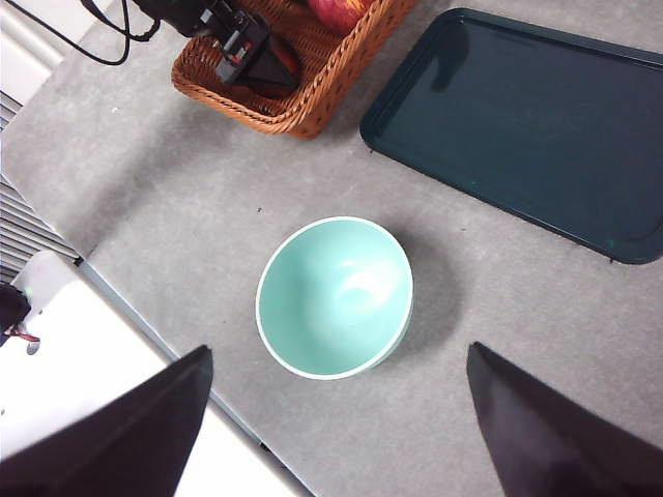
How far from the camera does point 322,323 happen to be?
0.381m

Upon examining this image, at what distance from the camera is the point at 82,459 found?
0.072 meters

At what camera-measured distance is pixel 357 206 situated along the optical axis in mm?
415

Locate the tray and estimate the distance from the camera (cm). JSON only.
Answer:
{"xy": [539, 115], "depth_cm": 37.9}

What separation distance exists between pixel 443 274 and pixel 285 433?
6.81 inches

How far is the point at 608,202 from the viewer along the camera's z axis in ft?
1.094

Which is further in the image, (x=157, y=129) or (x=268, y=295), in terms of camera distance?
(x=157, y=129)

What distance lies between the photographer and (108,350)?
45.8cm

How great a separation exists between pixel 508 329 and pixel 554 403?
0.255 meters

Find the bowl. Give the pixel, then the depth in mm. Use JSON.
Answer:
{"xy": [334, 296], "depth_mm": 387}

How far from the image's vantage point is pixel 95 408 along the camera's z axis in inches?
17.20

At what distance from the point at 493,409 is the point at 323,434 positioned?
0.271m

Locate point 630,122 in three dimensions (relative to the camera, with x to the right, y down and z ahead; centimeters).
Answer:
(21.6, -9.3, 34.9)

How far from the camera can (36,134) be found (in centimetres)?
65.0

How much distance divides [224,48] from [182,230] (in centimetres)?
18.2

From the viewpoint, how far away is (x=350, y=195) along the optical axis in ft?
1.386

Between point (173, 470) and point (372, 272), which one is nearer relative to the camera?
point (173, 470)

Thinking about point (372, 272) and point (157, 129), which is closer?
point (372, 272)

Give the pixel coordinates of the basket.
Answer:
(312, 78)

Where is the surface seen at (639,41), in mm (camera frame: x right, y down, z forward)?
(240, -164, 373)
